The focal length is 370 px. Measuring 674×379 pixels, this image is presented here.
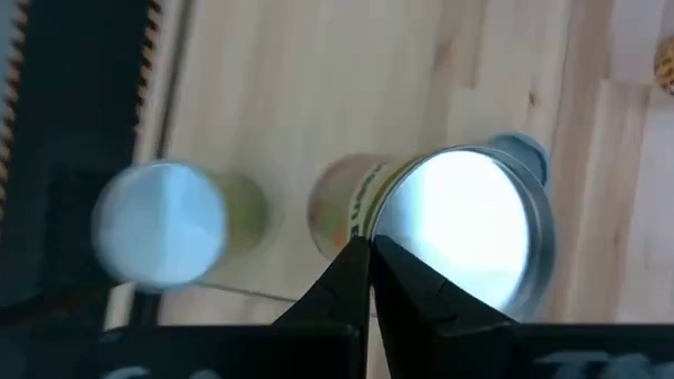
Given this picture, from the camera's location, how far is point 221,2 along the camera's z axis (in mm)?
306

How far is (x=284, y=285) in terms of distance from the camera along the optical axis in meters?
0.312

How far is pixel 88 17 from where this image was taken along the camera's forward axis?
33.8 centimetres

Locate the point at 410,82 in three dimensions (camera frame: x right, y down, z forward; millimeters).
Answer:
(65, -93, 319)

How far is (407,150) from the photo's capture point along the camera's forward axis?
328mm

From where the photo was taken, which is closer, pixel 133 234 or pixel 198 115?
pixel 133 234

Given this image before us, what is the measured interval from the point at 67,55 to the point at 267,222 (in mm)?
250

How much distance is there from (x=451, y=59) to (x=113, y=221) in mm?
295

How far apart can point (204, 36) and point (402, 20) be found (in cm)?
17.1

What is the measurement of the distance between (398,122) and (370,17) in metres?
0.094

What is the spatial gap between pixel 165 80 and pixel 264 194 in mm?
136

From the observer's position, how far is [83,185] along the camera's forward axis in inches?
13.09

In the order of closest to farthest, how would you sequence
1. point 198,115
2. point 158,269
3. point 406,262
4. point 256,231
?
point 406,262 → point 158,269 → point 256,231 → point 198,115

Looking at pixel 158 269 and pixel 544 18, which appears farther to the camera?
pixel 544 18

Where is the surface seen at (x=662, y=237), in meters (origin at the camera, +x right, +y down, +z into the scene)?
(0.288, 0.042, 0.320)

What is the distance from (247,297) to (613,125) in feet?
1.189

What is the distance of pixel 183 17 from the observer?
1.037 feet

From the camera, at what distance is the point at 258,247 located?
309 millimetres

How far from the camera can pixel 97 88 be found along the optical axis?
0.335 meters

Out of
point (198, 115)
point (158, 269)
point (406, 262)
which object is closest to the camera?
point (406, 262)

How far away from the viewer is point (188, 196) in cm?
18.5

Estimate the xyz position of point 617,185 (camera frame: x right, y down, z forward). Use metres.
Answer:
(0.250, -0.004, 0.323)

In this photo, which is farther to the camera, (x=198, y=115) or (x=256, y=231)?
(x=198, y=115)
